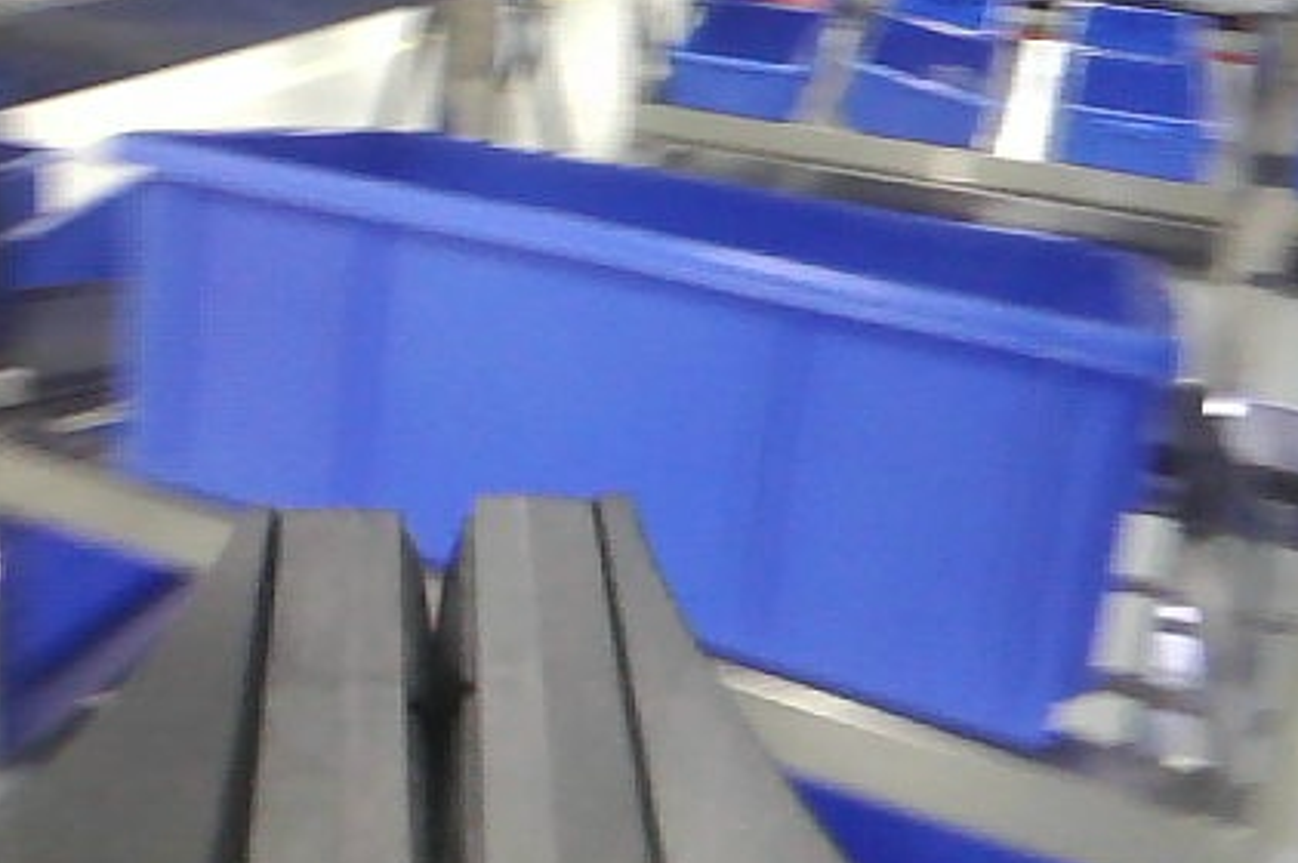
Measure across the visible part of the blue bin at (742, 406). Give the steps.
Actual size ≈ 44.1 cm
Opposite edges: (143, 237), (1122, 513)
Size in pixels = sqrt((1122 - 143)^2 + (513 - 237)^2) = 1017 px
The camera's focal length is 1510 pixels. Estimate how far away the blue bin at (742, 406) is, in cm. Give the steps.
Distance from the camera = focal length * actual size / size in pixels = 1510 * 44.1 / 1017 = 65.5 cm
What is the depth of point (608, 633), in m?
0.095
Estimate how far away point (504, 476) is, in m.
0.670
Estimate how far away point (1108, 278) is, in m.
0.787
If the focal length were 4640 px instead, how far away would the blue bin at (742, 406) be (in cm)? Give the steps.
Distance from the camera = focal length * actual size / size in pixels = 4640 * 44.1 / 1017 = 201.2 cm
